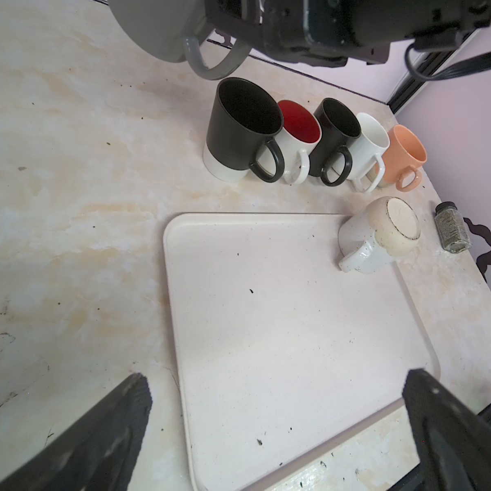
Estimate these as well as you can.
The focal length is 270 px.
In image terms, which way, right or left, should the gripper shift to go from the speckled mug at column 380, row 232 over to the black-and-white mug at column 239, row 131? -> left
Rotating the image by a half turn, which half holds the speckled mug at column 380, row 232, left or right? -> left
A scan reads the image's pixels row by row starting from the top. Which does it reach first, the black-and-white mug at column 239, row 131 or the speckled mug at column 380, row 232? -> the black-and-white mug
